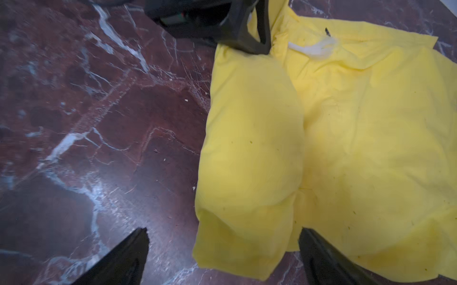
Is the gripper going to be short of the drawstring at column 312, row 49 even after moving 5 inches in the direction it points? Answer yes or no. yes
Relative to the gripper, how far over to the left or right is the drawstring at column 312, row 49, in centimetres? 11.0 centimetres right or so.
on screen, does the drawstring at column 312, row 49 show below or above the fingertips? The drawstring at column 312, row 49 appears above the fingertips in the photo.
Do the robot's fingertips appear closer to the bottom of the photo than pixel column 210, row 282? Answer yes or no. No.
